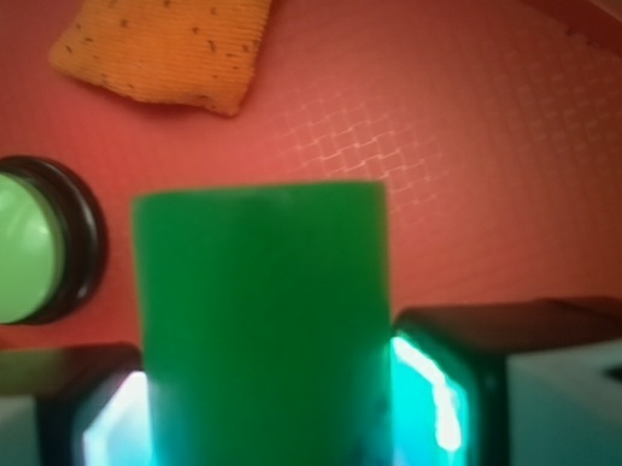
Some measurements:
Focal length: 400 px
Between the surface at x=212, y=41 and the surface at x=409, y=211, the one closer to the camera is the surface at x=212, y=41.
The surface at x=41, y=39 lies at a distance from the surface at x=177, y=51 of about 9.6 centimetres.
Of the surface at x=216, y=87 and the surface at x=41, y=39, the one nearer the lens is the surface at x=216, y=87.
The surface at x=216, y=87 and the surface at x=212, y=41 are 1.7 centimetres apart.
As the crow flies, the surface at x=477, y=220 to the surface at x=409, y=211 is 3.1 centimetres.
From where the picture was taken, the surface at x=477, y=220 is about 18.7 centimetres away.
